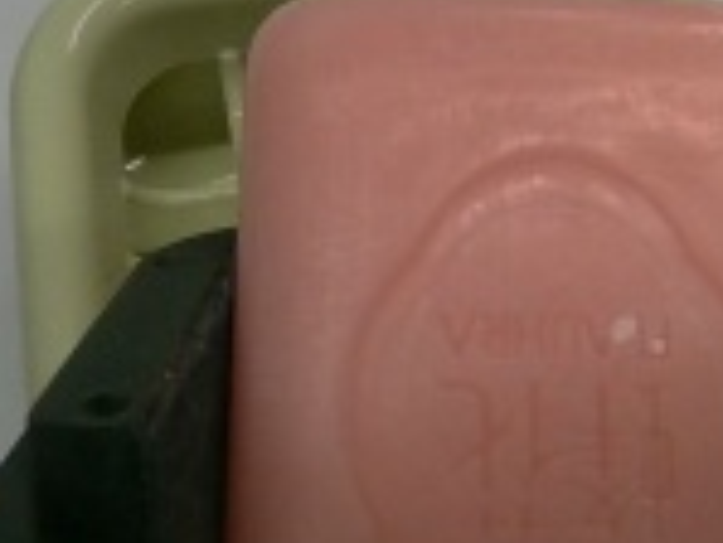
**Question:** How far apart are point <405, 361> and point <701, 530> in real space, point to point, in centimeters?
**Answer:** 2.3 centimeters

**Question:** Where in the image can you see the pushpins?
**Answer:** I can't spot any pushpins.

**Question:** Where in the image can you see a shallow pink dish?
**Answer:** This photo doesn't show any shallow pink dish.

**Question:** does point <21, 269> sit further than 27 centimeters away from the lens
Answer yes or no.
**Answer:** no

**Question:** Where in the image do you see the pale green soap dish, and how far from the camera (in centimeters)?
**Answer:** <123, 75>, 12.8 centimeters

